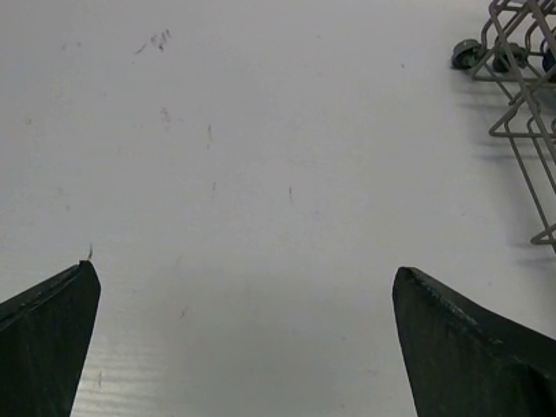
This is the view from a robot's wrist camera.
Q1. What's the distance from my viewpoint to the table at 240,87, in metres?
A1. 0.481 metres.

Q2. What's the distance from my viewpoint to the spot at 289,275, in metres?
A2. 0.410 metres.

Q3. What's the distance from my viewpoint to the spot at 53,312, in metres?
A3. 0.118 metres.

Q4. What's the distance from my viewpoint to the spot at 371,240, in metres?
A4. 0.444 metres.

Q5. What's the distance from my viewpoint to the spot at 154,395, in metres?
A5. 0.345 metres.

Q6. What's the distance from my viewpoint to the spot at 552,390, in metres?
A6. 0.069 metres.

